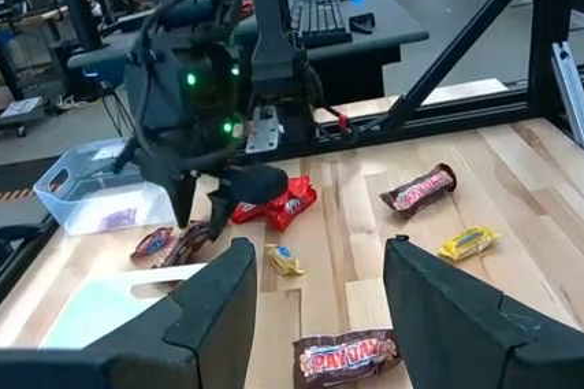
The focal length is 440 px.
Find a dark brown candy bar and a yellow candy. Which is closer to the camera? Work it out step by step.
Dark brown candy bar: at (346, 358), depth ≈ 33.4 cm
Yellow candy: at (285, 265), depth ≈ 46.5 cm
Depths: 33.4 < 46.5
Closer: dark brown candy bar
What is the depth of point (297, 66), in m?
0.61
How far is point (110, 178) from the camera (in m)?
0.71
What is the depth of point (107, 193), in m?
0.70
